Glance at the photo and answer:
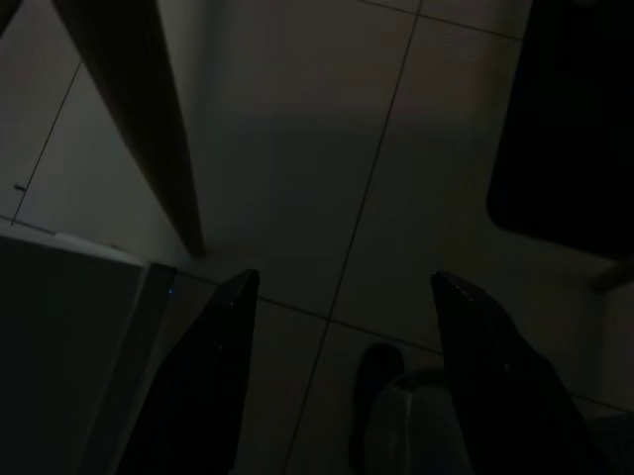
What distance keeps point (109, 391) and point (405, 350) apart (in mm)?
431

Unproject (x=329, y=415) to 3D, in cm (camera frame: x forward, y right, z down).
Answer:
(60.3, 1.7, 26.5)

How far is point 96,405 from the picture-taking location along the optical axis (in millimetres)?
525

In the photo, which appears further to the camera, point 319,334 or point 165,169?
point 319,334

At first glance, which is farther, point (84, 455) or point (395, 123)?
point (395, 123)

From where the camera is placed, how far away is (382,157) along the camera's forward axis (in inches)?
26.80

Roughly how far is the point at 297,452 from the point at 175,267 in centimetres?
34.2

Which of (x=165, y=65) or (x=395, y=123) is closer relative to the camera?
(x=165, y=65)

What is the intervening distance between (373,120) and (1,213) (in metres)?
0.656

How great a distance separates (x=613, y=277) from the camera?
588mm

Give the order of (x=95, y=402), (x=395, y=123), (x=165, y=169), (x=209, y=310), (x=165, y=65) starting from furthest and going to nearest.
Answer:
(x=395, y=123) > (x=95, y=402) > (x=165, y=169) > (x=165, y=65) > (x=209, y=310)

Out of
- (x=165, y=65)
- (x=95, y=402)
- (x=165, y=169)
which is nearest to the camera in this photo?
(x=165, y=65)

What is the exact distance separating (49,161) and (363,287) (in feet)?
1.923

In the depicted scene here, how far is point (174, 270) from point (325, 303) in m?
0.247

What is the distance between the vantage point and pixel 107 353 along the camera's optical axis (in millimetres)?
518

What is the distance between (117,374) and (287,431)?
0.260 meters

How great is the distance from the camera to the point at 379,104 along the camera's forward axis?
27.63 inches

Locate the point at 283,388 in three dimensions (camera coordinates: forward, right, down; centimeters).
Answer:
(61.1, -5.3, 22.7)

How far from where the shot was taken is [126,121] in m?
0.250

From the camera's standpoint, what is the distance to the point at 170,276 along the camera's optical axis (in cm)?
62.4

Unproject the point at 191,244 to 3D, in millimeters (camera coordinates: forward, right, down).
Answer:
(557, -177, 6)

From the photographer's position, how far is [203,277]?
0.638 metres

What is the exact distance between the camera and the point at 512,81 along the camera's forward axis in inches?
28.40
